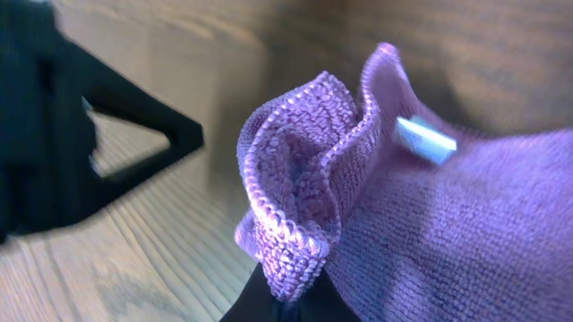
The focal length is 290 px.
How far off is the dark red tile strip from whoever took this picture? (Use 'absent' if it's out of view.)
absent
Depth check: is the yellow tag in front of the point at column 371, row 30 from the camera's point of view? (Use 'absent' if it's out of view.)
absent
Is the distance from the camera to the small white tag smaller than the distance from the camera to the point at column 24, row 249? (Use 'absent' if it's out of view.)
yes
